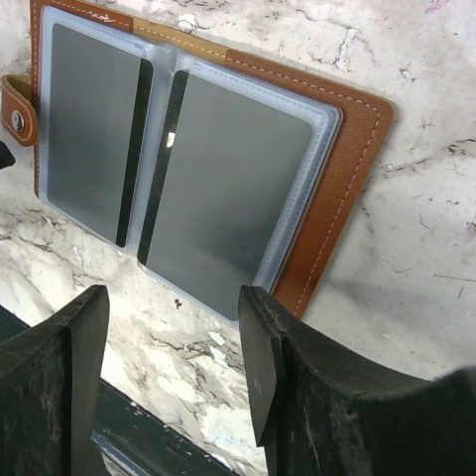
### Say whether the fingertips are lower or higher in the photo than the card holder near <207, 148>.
Lower

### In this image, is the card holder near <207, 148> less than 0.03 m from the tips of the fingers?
No

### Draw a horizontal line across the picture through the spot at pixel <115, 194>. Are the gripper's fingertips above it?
No

